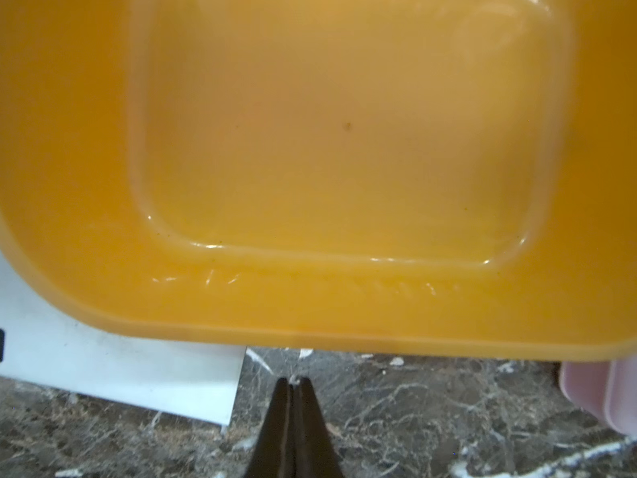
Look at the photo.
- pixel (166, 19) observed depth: 12.0 cm
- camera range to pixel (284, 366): 15.5 cm
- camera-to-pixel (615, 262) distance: 13.2 cm
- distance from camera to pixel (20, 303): 13.0 cm
